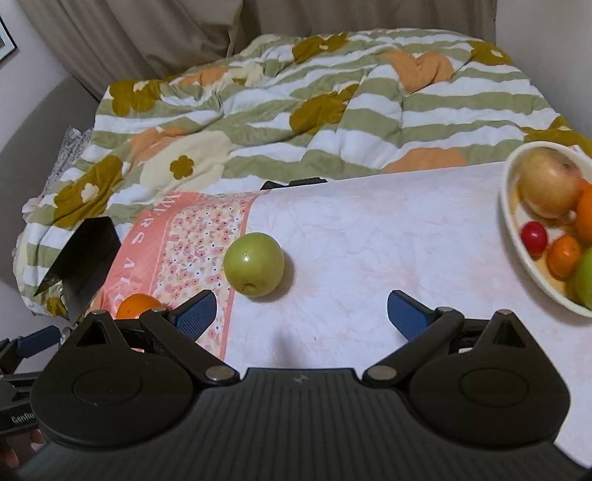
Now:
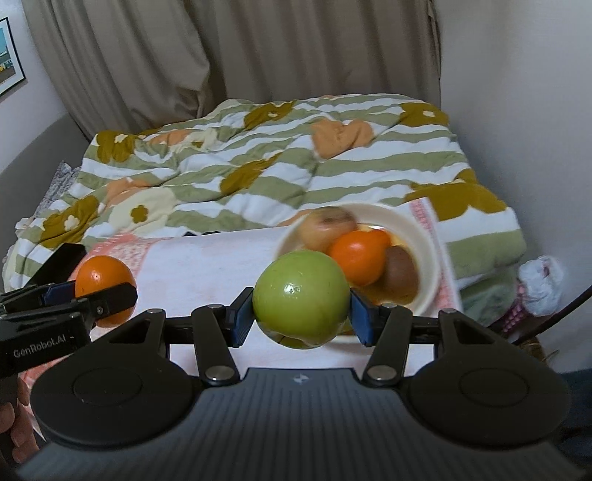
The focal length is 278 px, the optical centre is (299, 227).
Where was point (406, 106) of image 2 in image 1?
[473, 43]
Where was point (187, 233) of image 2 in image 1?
[267, 184]
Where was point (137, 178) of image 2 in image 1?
[169, 127]
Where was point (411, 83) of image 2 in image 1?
[462, 22]
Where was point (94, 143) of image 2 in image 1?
[108, 97]
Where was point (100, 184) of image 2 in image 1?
[120, 141]
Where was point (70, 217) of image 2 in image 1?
[88, 185]
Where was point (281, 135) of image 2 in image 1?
[345, 66]
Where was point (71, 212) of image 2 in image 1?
[88, 179]
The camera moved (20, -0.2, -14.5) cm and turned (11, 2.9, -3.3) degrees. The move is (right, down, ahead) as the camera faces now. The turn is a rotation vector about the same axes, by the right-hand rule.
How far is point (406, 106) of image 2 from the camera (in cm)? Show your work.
Same point in image 1: (473, 43)
Lens distortion: too large to triangulate
Depth ≈ 98.6 cm
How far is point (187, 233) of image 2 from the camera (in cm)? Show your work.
Same point in image 1: (267, 184)
Lens distortion: too large to triangulate
Depth ≈ 66.2 cm
